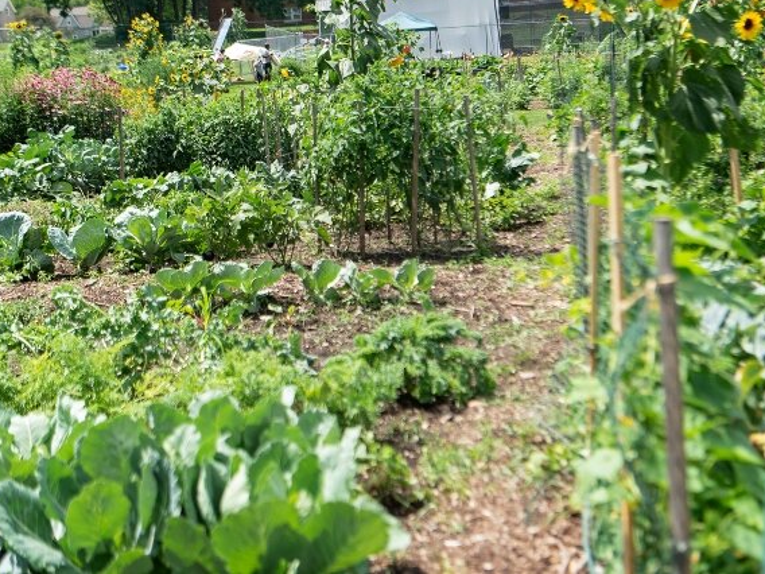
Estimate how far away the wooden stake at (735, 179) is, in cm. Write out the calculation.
Endpoints: (733, 148), (736, 204)
True size ≈ 33.4 cm
Size in the image = √((736 − 733)² + (204 − 148)²) = 56 px
Focal length ≈ 1020 px
Distance = focal length × true size ÷ size in the image = 1020 × 33.4 ÷ 56 = 608.4 cm
